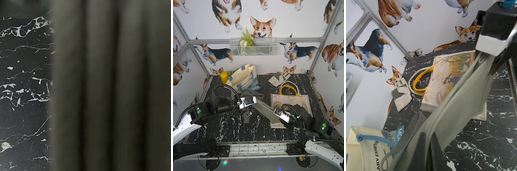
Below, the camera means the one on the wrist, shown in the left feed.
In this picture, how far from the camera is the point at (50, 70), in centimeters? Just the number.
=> 38.1
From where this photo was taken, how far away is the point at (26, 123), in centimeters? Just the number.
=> 32.7
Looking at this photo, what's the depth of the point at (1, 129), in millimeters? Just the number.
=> 316
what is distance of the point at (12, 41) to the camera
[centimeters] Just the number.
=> 39.3
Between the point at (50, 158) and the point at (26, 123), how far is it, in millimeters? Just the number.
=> 73
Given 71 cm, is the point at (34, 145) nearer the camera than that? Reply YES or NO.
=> YES
